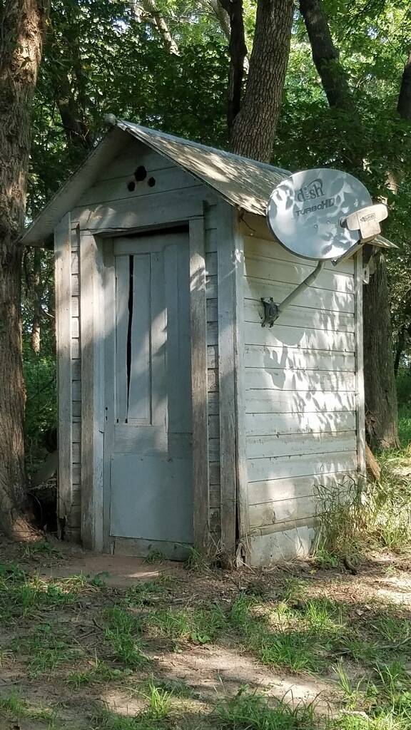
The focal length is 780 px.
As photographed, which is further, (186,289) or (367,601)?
(186,289)

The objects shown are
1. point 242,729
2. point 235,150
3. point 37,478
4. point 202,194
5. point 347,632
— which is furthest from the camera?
point 235,150

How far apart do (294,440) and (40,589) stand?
97.4 inches

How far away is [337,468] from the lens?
7293 mm

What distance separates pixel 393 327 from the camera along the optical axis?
2195cm

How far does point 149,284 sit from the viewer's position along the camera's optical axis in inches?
265

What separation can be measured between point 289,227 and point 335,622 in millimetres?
2852

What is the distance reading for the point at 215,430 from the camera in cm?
611

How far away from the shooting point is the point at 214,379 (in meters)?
6.16

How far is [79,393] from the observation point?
6945mm

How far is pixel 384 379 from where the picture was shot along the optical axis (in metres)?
11.2

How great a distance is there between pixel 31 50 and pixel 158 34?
7.10 metres

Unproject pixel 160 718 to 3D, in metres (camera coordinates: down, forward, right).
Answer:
(1.60, 3.51, -0.20)

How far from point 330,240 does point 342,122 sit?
5.69 metres

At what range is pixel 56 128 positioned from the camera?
43.6 feet

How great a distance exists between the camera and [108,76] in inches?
468

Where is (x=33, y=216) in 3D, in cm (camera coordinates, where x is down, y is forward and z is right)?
(-201, 1049, -233)

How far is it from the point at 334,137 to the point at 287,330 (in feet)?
18.6

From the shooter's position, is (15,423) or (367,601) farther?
(15,423)

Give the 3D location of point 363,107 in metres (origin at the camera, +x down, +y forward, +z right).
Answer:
(-4.06, 12.23, 2.49)

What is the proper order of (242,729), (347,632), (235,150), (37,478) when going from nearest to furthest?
(242,729), (347,632), (37,478), (235,150)

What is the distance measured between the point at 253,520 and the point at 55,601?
66.2 inches

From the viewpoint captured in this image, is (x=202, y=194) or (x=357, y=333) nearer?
(x=202, y=194)
